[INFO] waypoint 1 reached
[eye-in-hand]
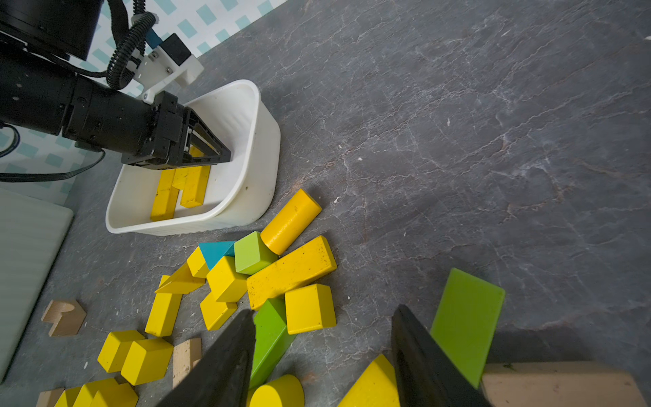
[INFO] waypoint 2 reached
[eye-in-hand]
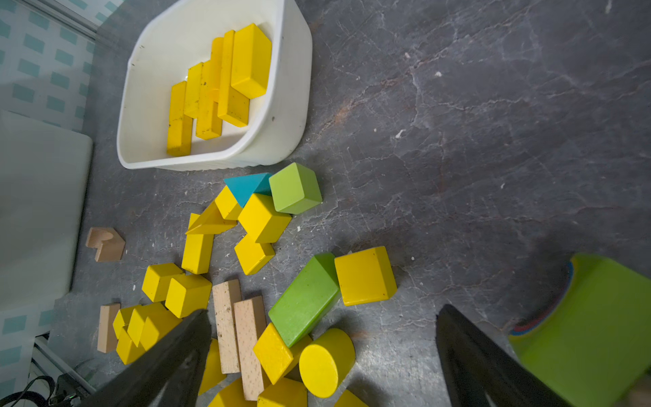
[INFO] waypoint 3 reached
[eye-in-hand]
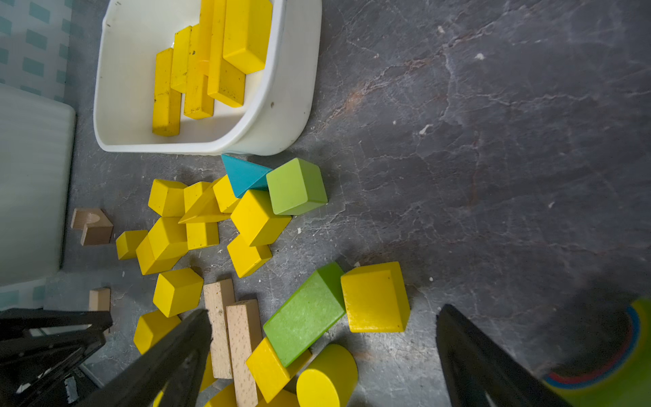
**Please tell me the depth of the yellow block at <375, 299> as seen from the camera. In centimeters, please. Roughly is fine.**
12cm

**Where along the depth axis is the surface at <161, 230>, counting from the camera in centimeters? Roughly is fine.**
23cm

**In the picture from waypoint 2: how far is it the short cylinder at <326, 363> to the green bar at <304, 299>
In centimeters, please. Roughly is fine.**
4cm

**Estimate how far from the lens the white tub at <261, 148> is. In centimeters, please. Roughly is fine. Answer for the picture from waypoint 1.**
24cm

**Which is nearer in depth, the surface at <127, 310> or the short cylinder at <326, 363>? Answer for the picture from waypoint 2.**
The short cylinder at <326, 363>

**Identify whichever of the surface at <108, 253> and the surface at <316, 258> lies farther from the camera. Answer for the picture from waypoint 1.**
The surface at <108, 253>

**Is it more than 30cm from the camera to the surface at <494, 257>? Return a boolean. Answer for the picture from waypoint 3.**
False

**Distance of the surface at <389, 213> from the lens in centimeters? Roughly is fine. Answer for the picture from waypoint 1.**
21cm

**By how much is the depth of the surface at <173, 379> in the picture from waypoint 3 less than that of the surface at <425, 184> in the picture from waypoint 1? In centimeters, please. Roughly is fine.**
12cm

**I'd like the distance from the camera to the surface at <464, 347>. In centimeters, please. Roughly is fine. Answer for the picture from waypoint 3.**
8cm

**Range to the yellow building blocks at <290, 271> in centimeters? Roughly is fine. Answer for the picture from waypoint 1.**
21cm

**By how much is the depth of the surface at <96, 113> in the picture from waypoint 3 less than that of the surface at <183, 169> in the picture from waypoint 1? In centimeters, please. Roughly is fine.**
11cm

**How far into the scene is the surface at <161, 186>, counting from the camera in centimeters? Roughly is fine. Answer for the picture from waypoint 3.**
23cm

